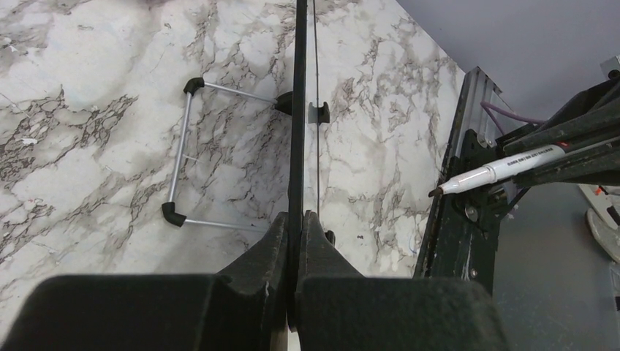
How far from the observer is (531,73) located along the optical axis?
687 millimetres

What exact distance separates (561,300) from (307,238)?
671 millimetres

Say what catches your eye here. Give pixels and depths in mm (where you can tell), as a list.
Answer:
- wire stand (179, 157)
- marker (504, 166): 156 mm
- whiteboard (297, 110): 139 mm

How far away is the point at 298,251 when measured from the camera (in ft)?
0.335

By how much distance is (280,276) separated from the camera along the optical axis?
0.077 m

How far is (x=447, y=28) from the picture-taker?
691 mm

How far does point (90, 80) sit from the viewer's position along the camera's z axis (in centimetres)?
28.8

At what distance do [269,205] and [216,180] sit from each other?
6.1 centimetres

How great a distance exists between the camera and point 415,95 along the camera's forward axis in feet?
1.850

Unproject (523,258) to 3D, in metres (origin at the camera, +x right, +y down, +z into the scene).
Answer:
(0.368, 0.139, 0.549)

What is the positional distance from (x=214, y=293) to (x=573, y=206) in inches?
37.10

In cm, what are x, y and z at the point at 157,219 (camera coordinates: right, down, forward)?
(-13.7, 3.6, 27.7)

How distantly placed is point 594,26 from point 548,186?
32.4 cm

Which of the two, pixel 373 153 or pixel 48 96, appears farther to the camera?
pixel 373 153

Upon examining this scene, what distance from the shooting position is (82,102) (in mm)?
278

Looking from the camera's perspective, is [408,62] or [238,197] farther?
[408,62]

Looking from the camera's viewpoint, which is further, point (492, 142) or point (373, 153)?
point (492, 142)

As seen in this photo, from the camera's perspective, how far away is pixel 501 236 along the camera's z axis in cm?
53.8
